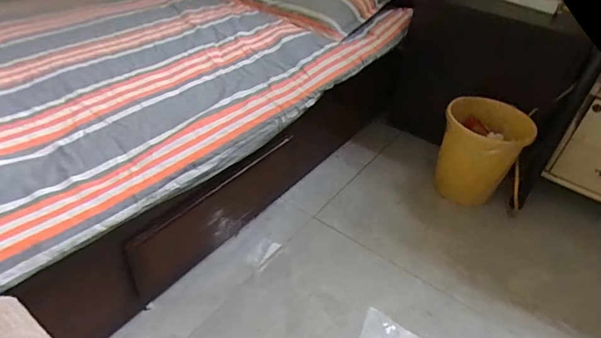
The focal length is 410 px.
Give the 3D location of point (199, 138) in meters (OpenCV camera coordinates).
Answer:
(-0.200, -0.061, 0.809)

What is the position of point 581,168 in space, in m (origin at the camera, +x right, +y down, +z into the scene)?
(0.838, -0.003, 1.215)

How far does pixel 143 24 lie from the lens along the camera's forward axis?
44.47 inches

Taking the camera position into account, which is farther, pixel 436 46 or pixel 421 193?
pixel 436 46

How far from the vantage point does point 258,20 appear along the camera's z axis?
1245 mm

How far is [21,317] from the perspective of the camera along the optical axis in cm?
50.9

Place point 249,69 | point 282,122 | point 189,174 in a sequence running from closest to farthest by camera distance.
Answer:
point 189,174 → point 282,122 → point 249,69

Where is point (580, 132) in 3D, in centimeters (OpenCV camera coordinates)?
(80.2, -10.6, 116.9)

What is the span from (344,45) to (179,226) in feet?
2.33

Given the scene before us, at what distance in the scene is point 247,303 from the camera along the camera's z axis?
37.57 inches

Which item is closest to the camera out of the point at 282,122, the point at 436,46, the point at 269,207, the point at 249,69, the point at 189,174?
the point at 189,174

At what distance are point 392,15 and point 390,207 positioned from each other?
65.0 centimetres

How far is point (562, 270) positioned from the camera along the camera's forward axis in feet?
3.66

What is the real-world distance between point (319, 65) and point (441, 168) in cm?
48.9

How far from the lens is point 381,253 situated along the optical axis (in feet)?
3.68

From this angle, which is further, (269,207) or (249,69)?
(269,207)

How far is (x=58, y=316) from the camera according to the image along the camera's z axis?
0.79 metres

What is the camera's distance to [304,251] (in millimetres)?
1078

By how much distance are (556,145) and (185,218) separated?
42.56 inches

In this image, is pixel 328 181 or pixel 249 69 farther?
pixel 328 181

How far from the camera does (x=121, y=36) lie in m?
1.10

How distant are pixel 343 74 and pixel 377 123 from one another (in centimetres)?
48.9

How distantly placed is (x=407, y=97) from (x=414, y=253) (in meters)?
0.67
